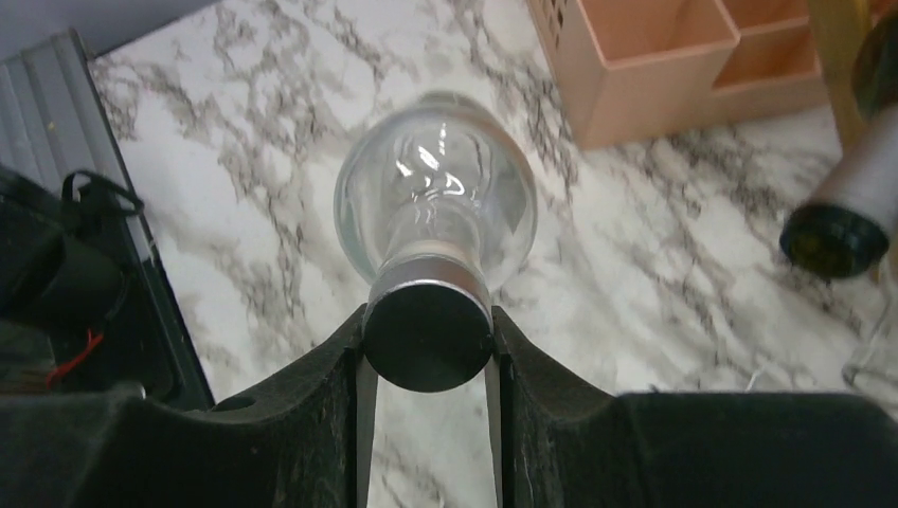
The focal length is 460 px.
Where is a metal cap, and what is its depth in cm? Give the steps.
Location: (428, 318)
Edge pixels: (427, 256), (427, 392)
Span in the image = 392 - 256 = 136 px
True span: about 3.5 cm
Distance from the camera = focal length * true span / span in the image = 460 * 3.5 / 136 = 11.8 cm
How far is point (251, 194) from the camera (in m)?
0.362
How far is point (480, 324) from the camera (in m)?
0.114
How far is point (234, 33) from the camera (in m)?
0.430
